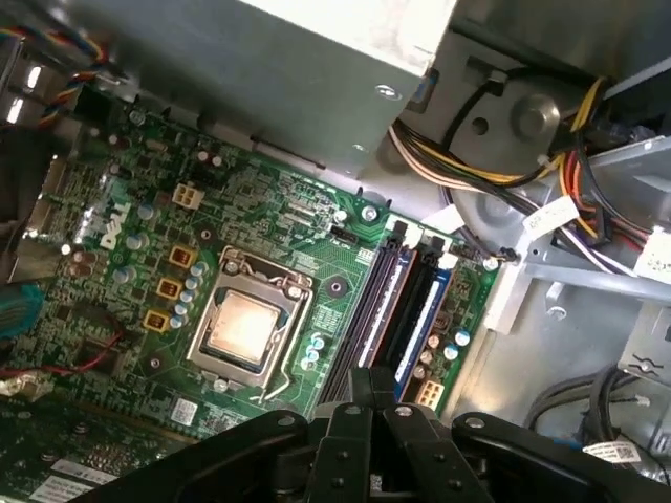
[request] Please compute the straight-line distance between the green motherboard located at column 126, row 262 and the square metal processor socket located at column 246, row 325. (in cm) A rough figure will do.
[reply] roughly 7 cm
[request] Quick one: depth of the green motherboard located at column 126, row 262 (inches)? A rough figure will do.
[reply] roughly 9 in
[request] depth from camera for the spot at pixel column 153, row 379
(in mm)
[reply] roughly 224 mm
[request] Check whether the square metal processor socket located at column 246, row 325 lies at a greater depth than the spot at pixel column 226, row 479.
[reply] yes
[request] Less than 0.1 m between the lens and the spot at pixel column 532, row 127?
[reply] no
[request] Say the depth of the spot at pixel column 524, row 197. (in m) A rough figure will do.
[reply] roughly 0.23 m
